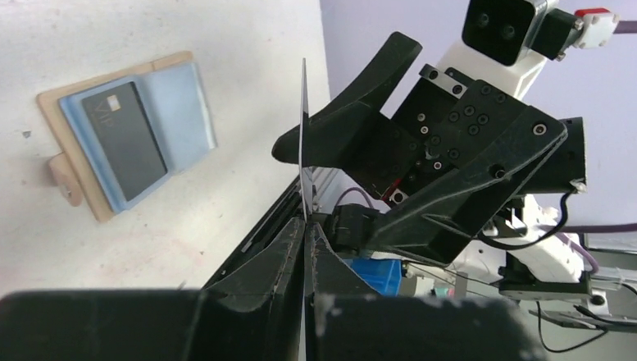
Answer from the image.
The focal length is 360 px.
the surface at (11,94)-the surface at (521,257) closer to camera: The surface at (11,94).
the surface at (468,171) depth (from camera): 7 inches.
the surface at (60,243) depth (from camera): 10 inches.
